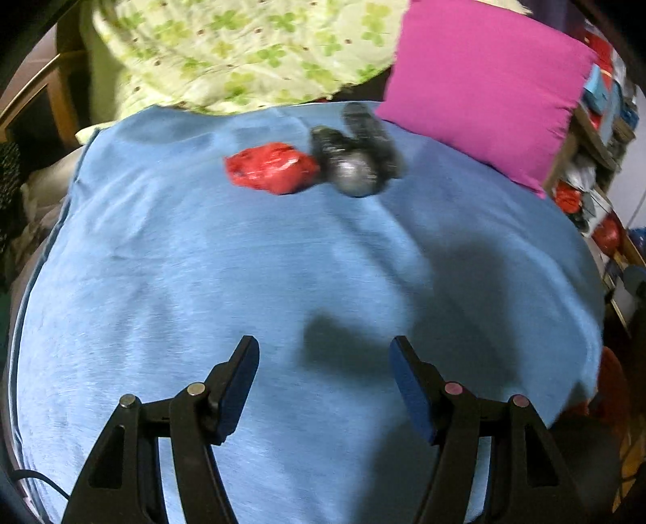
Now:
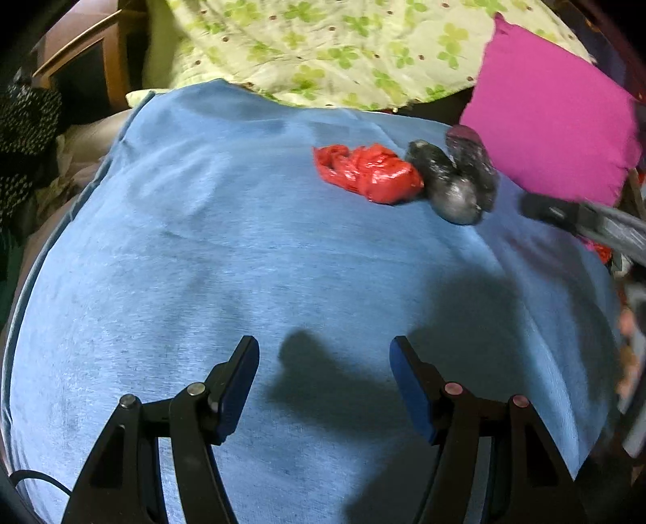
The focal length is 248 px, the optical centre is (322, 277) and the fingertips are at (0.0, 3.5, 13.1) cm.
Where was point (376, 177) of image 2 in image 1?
[270, 172]
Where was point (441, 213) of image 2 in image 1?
[341, 190]
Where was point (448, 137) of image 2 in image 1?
[346, 117]
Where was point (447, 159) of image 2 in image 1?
[344, 138]
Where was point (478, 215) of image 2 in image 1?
[377, 184]
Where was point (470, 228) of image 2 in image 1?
[371, 198]
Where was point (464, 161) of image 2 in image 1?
[359, 136]
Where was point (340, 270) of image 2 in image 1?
[240, 261]
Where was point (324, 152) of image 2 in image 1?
[234, 159]
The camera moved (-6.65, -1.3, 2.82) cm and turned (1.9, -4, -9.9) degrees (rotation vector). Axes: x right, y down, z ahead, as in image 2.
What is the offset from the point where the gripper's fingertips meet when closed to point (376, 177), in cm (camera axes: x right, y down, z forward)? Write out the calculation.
Match in image 1: (270, 172)
Lens distortion: too large to triangulate
Depth by eye ≈ 21.2 cm
Right of the camera ≈ 5.0 cm
Down from the camera ≈ -9.2 cm
Offset = (right, down, depth) − fingertips = (5.0, -9.2, 21.2) − (0.0, 3.5, 13.1) = (5.0, -12.7, 8.1) cm
Between the fingers? no
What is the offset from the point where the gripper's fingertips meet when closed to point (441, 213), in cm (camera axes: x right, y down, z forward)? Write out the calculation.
Match in image 1: (341, 190)
Lens distortion: too large to triangulate
Depth by eye ≈ 21.5 cm
Right of the camera ≈ 11.5 cm
Down from the camera ≈ -6.2 cm
Offset = (right, down, depth) − fingertips = (11.5, -6.2, 21.5) − (0.0, 3.5, 13.1) = (11.5, -9.7, 8.4) cm
Between the fingers? no
